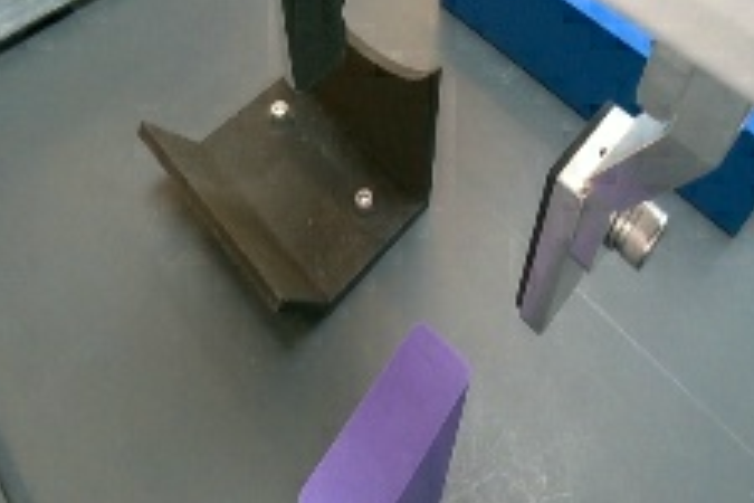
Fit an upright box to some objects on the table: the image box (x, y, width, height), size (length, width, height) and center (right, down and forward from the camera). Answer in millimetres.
- black metal bracket: [141, 34, 298, 275], [117, 103, 63], [-49, -37, 280] mm

